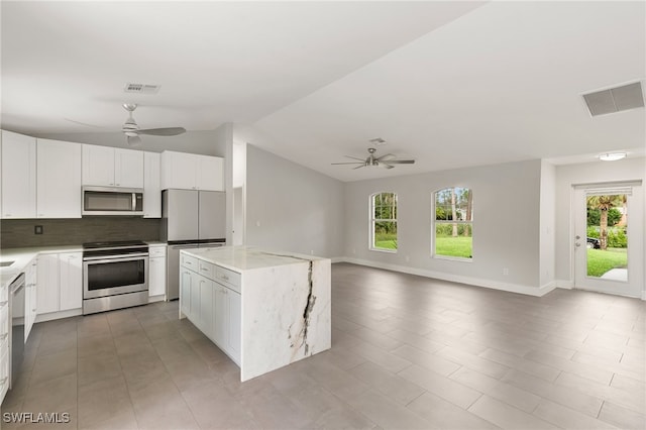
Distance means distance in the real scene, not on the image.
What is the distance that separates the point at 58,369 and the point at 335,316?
295cm

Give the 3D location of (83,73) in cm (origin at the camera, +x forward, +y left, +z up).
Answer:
(267, 209, 124)

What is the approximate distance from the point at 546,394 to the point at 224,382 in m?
2.58

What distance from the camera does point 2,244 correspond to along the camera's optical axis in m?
4.13

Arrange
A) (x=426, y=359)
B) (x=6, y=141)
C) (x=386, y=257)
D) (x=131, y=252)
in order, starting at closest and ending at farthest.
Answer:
(x=426, y=359) → (x=6, y=141) → (x=131, y=252) → (x=386, y=257)

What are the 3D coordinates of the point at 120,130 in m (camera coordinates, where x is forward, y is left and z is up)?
(4.92, 3.25, 1.35)

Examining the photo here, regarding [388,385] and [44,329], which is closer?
[388,385]

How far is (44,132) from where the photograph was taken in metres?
4.47

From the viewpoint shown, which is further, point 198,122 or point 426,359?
point 198,122

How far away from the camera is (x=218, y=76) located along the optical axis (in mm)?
3146

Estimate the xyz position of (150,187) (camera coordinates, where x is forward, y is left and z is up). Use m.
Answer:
(5.00, 2.81, 0.45)

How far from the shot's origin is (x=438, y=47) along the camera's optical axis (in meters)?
2.92

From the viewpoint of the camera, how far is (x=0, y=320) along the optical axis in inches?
83.7

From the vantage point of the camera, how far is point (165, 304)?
15.5ft

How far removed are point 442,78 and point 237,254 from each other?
305cm

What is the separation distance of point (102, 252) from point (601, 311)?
7238mm

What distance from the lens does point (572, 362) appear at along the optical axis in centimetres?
291

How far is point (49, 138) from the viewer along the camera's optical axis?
4551 mm

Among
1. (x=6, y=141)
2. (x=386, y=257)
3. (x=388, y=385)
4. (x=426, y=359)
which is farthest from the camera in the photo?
(x=386, y=257)

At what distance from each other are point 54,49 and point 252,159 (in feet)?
17.3

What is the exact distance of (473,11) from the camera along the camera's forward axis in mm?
2441

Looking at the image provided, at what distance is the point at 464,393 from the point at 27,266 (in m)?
4.24

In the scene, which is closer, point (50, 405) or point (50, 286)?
point (50, 405)
